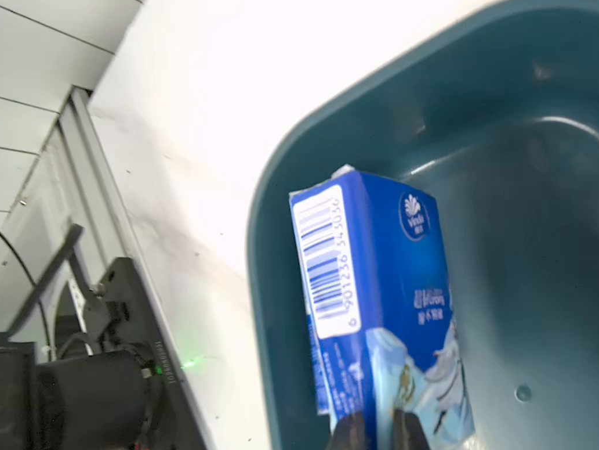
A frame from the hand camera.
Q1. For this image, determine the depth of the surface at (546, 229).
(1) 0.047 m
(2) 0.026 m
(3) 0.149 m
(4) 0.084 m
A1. (3) 0.149 m

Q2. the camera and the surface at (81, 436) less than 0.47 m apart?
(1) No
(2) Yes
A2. (2) Yes

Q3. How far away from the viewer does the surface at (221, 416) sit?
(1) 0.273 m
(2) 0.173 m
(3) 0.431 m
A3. (1) 0.273 m

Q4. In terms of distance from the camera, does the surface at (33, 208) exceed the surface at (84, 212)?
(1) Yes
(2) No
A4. (1) Yes

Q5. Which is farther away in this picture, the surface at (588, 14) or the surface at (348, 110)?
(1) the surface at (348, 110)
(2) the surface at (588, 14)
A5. (1) the surface at (348, 110)

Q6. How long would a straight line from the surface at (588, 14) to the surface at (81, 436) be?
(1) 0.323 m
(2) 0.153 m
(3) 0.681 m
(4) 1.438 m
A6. (1) 0.323 m

